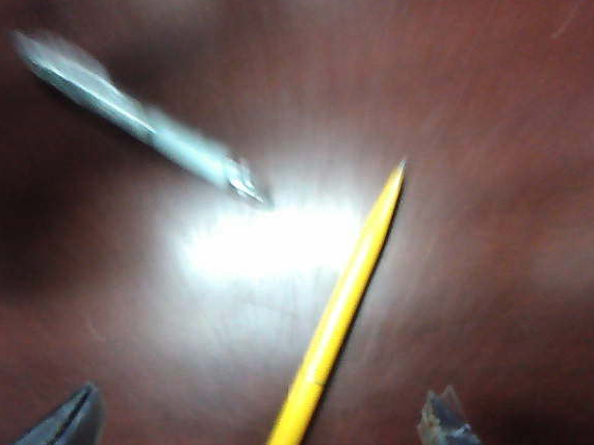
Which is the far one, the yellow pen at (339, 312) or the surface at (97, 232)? the surface at (97, 232)
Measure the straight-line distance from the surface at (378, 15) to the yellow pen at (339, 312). 12.5 cm
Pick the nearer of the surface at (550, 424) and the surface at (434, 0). the surface at (550, 424)
